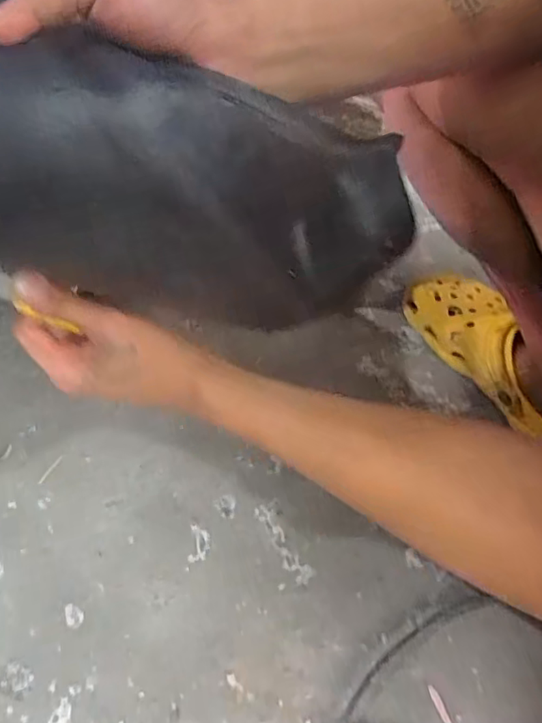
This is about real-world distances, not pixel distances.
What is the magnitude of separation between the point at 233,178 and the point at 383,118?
191 millimetres

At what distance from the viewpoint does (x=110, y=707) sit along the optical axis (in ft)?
1.518

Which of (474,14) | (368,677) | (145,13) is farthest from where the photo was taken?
(368,677)

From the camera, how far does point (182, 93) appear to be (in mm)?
231

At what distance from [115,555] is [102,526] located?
0.029 metres

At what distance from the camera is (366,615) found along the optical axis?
0.524m

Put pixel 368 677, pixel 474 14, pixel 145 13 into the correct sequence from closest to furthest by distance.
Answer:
pixel 145 13
pixel 474 14
pixel 368 677

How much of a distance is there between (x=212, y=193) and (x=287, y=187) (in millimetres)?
36

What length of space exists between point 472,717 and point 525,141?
16.87 inches

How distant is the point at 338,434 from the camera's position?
333mm

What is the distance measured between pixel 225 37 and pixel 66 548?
0.460 metres

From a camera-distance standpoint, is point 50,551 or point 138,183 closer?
point 138,183

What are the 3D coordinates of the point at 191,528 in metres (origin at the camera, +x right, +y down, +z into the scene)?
(-0.083, 0.147, 0.538)

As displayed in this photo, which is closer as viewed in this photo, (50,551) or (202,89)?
(202,89)

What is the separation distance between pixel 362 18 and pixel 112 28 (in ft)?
0.407

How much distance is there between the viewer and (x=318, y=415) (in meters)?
0.339

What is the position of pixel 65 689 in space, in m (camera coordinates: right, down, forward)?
(-0.170, 0.252, 0.462)

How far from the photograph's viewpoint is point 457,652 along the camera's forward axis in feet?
1.714

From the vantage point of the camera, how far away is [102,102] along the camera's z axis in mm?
229

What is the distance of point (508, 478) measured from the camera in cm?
31.2

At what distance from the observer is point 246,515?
0.550 meters

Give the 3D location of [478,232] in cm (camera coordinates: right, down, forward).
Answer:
(15.3, -10.7, 44.1)
